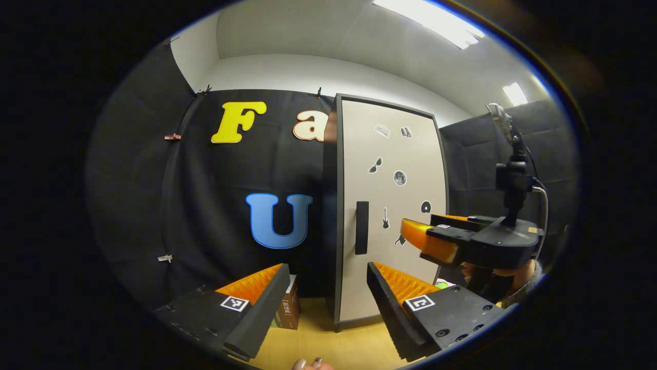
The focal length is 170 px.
**Question:** what is distance of point (384, 143) to the camera
Round it. Don't use digits.
**Answer:** forty-four centimetres

**Question:** depth from camera for point (410, 168)
Round it. Don't use digits.
**Answer:** forty-five centimetres

**Question:** Using depth, how far is point (384, 143) from point (201, 194)? Round it. Don't use digits.
**Answer:** eighty-four centimetres

**Question:** Compare the depth of point (438, 90) and point (311, 283); which is closer to the camera?
**Answer:** point (311, 283)

**Question:** How far is point (409, 278) away from point (438, 90)? Round it. Don't use digits.
**Answer:** two hundred fifty-three centimetres

**Question:** In this picture, how far from the camera is point (409, 278)? Round it. Don't use digits.
**Answer:** ten centimetres

